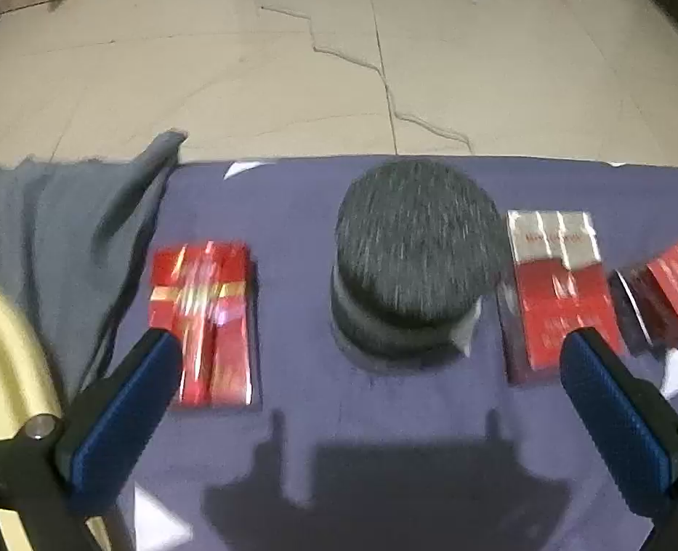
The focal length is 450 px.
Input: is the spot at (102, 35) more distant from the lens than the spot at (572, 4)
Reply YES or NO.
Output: NO.
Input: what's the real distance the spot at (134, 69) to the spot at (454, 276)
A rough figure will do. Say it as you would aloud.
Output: One hundred eighteen centimetres.
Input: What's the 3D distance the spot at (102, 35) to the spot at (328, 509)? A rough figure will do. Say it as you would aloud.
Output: One hundred forty-two centimetres.
